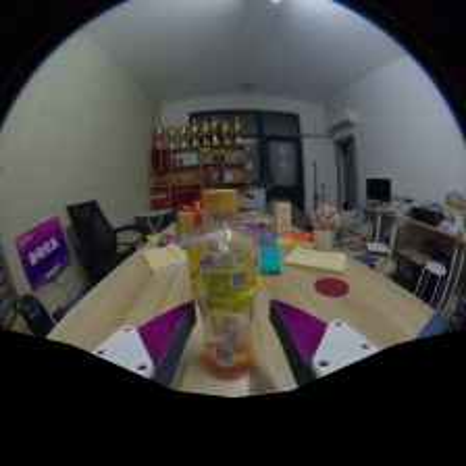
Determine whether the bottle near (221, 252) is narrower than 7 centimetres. yes
